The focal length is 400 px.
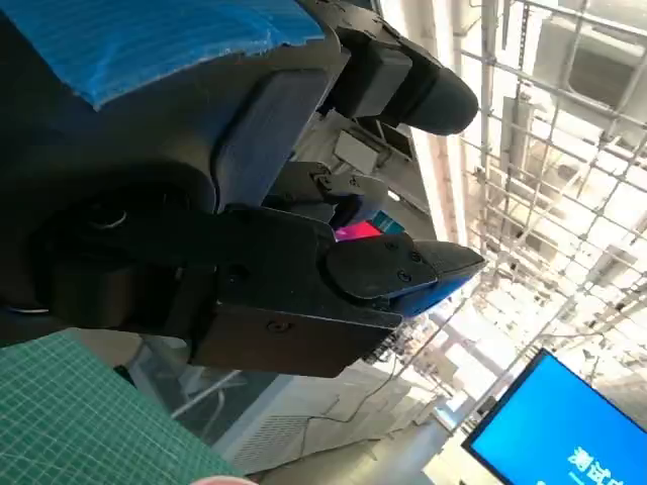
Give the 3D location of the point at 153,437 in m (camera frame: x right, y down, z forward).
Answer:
(-0.168, 0.191, 0.391)

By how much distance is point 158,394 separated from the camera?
4.720 ft

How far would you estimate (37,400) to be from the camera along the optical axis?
0.320 meters

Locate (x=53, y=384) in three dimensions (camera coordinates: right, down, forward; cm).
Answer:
(-23.8, 12.3, 34.6)

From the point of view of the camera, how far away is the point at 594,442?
1.020 m

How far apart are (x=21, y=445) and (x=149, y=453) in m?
0.116

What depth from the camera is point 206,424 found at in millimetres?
1536

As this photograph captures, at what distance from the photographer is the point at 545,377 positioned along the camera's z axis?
1.065 metres

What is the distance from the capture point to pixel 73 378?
37.3cm

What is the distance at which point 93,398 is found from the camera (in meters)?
0.371

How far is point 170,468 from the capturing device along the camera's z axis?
374 mm

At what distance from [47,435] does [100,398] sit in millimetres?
79

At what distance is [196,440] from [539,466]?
0.971 metres

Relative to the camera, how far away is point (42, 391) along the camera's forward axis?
1.086 feet

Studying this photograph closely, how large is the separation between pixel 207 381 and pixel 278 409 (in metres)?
0.361

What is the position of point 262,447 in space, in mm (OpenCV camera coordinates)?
(-263, 887, 1731)

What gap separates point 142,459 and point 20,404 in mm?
112

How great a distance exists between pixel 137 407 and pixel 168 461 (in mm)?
66
